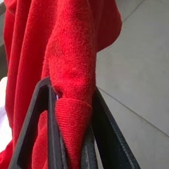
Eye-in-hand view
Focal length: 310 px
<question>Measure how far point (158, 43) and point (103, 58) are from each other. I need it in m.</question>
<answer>around 0.25 m</answer>
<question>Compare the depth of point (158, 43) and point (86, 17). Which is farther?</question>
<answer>point (158, 43)</answer>
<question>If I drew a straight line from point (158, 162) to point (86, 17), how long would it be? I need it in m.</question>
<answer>around 1.02 m</answer>
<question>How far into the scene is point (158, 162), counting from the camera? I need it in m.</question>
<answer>around 1.05 m</answer>
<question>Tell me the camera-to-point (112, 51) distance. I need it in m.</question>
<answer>around 1.28 m</answer>
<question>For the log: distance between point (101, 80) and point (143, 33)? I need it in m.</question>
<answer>around 0.31 m</answer>
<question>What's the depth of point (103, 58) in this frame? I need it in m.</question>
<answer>around 1.25 m</answer>
